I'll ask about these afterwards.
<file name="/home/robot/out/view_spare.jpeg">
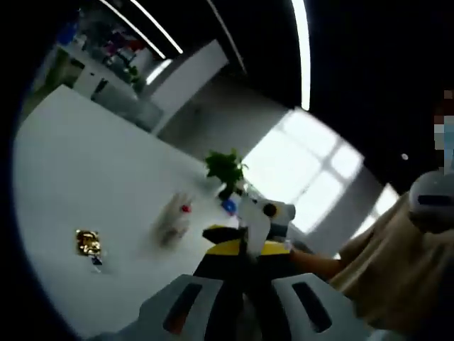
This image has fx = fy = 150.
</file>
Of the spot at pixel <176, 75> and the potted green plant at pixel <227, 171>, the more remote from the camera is the spot at pixel <176, 75>.
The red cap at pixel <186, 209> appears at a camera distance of 0.42 meters.
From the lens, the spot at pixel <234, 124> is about 2.84 meters away.
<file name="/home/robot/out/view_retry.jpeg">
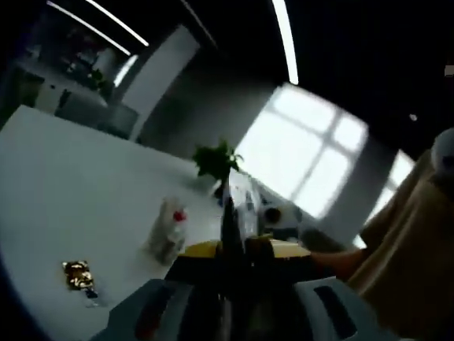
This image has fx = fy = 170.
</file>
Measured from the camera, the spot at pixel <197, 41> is 2.31 meters away.
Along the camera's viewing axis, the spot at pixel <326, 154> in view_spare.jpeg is 2.29 meters out.
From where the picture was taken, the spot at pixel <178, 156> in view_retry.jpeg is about 3.04 meters away.
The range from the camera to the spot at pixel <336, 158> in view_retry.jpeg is 2.06 meters.
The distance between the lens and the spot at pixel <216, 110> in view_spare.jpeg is 3.01 meters.
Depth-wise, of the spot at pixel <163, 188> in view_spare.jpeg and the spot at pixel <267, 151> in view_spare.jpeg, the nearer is the spot at pixel <163, 188> in view_spare.jpeg.
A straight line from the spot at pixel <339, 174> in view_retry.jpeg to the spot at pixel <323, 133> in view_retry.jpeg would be 0.67 meters long.
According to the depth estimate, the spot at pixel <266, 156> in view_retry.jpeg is 2.46 meters from the camera.
